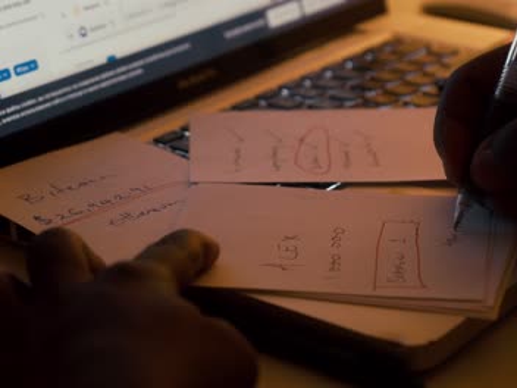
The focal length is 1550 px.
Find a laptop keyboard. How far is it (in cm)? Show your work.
Position in the image: (356, 84)
Endpoints: (153, 140), (461, 55)
Apparent size = √((461 - 153)² + (140 - 55)²) = 320 px
Real size ≈ 20.0 cm
Depth = focal length × real size / apparent size = 1550 × 20.0 / 320 = 96.9 cm
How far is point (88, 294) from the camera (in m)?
0.659
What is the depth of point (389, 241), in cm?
75.7
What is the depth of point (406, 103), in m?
0.939
